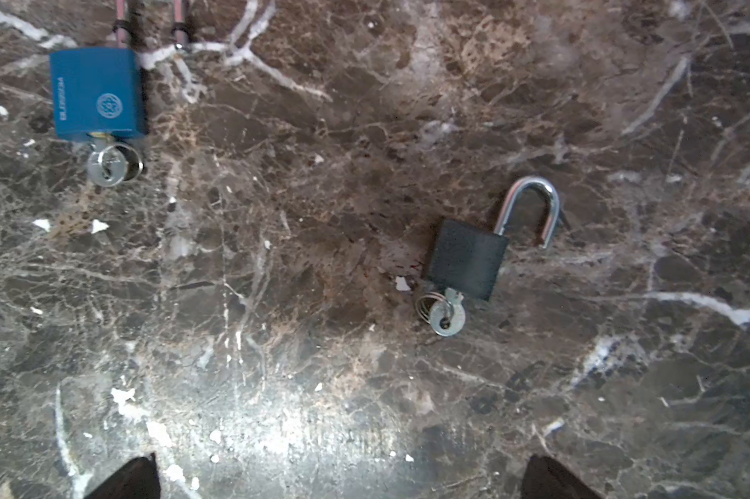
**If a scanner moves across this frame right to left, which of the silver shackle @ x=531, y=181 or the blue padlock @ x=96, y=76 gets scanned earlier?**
the silver shackle

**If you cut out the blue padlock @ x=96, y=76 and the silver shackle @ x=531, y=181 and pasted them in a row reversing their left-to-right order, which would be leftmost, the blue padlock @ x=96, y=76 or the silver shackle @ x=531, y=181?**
the silver shackle

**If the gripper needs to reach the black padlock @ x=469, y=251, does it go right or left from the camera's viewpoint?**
right

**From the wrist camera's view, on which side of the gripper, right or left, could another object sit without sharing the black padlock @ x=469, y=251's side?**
left

